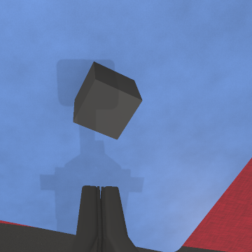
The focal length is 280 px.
The distance from the cube seen at <106, 101> to pixel <62, 241> is 167.2 cm.
Of the two, the cube seen at <106, 101> and pixel <178, 76>, the farther is pixel <178, 76>.
In camera coordinates, pixel <206, 107> has a depth of 29.3 cm.
In this image, the depth of pixel <214, 6> is roughly 24.1 cm.
The distance of pixel <73, 1> from pixel <25, 237> is about 170.1 cm.
Of pixel <73, 1> and pixel <25, 237>, the shallower in depth is pixel <73, 1>.
